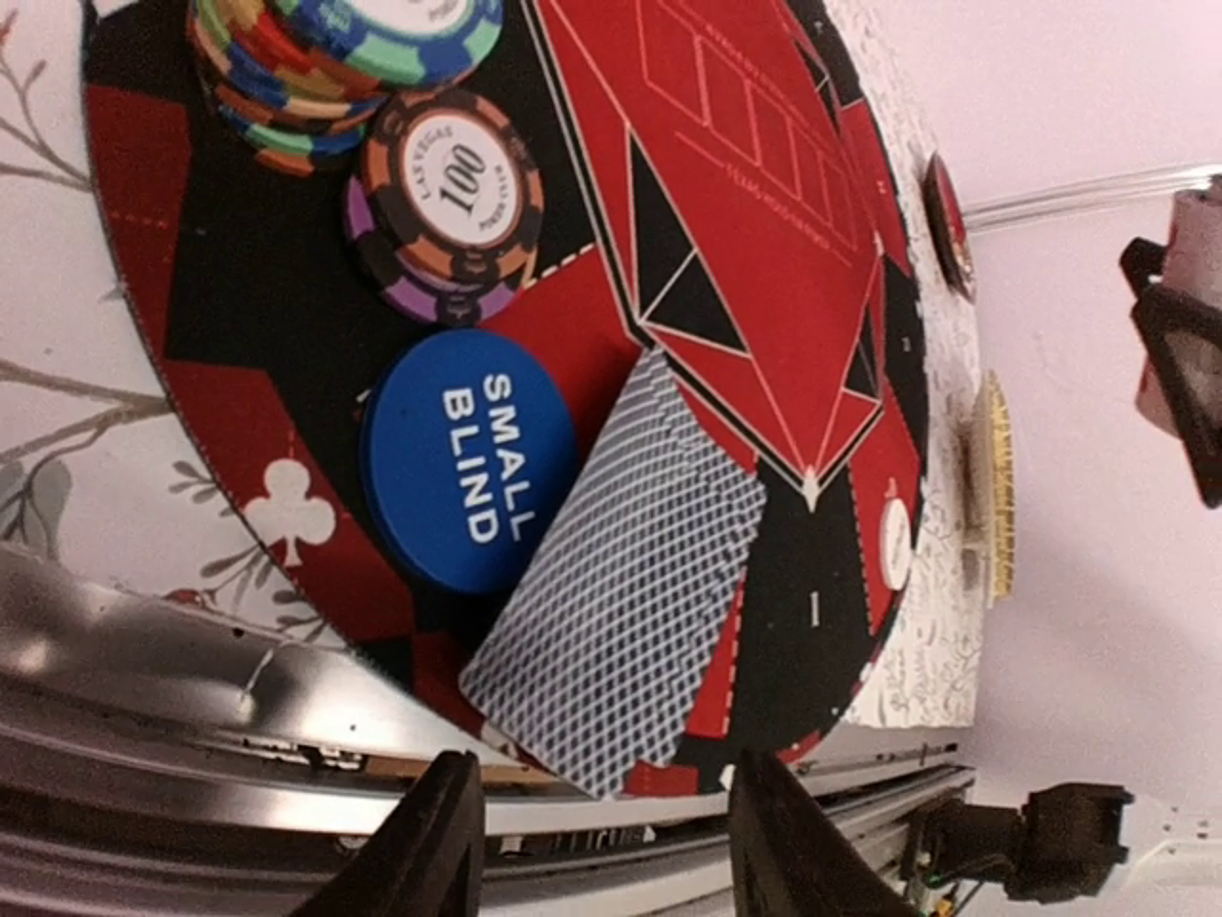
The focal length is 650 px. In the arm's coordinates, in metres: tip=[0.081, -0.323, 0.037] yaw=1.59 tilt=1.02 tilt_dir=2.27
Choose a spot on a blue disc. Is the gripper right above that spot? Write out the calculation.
Blue disc: at (468, 440)
Going straight down, the gripper lands at: (504, 747)
Offset right in the image: about -0.006 m
Offset up in the image: about 0.056 m
Image right, in the arm's axes = (cos(yaw), sin(yaw)) = (cos(1.59), sin(1.59)) = (-0.019, 1.000)
Image up, in the arm's axes = (-sin(yaw), cos(yaw)) = (-1.000, -0.019)
Move = offset right * image right + offset up * image up = -0.006 * (-0.019, 1.000) + 0.056 * (-1.000, -0.019) = (-0.056, -0.007) m
Target = tip + move = (0.081, -0.323) + (-0.056, -0.007) = (0.025, -0.330) m
Length of the move = sqrt((-0.056)^2 + (-0.007)^2) = 0.056 m
Lined up (within 0.02 m)? 0.056 >= 0.02, so no
